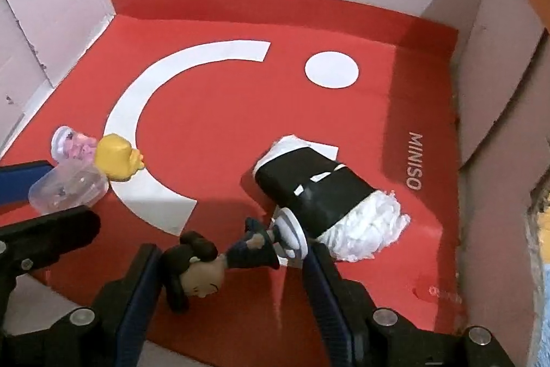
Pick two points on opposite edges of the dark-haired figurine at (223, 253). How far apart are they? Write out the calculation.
True size ≈ 4.2 cm
Edge pixels: (162, 282), (275, 230)
Apparent size = √((275 − 162)² + (282 − 230)²) = 124 px
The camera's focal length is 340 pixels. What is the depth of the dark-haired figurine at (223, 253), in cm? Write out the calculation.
Distance from the camera = focal length × true size ÷ apparent size = 340 × 4.2 ÷ 124 = 11.5 cm
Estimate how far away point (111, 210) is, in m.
0.149
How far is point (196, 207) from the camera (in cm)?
14.7
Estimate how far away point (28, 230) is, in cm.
10.1
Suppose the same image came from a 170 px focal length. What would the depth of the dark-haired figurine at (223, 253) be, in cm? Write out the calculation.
Distance from the camera = focal length × true size ÷ apparent size = 170 × 4.2 ÷ 124 = 5.8 cm
